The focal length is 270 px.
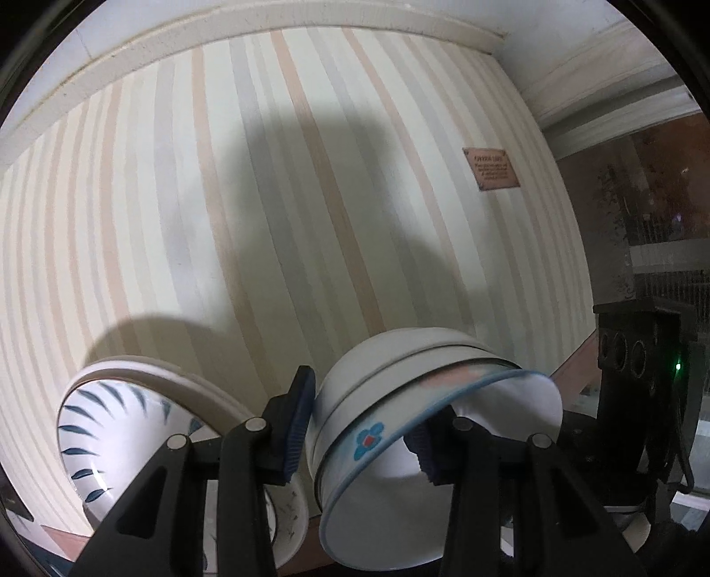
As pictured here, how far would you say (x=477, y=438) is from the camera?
0.07 meters

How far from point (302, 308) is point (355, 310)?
0.122 ft

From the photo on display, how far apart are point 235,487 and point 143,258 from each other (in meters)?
0.17

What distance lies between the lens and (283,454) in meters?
0.07

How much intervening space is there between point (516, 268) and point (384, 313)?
0.16 meters

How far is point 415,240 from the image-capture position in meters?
0.21

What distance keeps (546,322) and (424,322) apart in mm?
175

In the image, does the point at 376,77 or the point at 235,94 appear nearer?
the point at 235,94

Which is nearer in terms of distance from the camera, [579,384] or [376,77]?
[376,77]

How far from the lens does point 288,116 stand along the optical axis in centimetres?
18.0

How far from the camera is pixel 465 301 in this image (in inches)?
8.78

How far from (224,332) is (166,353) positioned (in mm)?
48

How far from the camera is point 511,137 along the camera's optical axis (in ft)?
0.85

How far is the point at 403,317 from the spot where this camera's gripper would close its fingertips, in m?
0.09

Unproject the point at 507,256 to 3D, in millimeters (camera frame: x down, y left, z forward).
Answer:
(-45, -149, 242)

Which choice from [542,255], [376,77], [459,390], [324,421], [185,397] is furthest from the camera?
[542,255]

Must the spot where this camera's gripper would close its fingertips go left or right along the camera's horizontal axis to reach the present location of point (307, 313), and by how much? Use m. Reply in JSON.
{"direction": "left", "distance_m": 0.035}

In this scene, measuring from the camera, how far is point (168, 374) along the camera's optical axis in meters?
0.12

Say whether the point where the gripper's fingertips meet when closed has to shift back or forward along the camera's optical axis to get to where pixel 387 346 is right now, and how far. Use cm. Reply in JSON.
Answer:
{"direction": "back", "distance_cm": 3.0}

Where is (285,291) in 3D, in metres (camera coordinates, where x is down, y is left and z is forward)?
(-0.007, 0.049, 0.179)

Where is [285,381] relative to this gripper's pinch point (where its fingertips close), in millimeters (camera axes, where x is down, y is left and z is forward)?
(20, 50, 47)

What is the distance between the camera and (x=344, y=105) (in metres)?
0.19

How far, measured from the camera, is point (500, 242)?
0.24m

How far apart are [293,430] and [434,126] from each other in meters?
0.28

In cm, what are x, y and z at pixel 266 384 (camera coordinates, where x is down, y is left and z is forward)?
(5.6, 6.3, 17.4)

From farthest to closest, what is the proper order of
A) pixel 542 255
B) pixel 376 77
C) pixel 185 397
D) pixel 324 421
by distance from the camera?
pixel 542 255 → pixel 376 77 → pixel 185 397 → pixel 324 421

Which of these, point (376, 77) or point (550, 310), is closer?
point (376, 77)
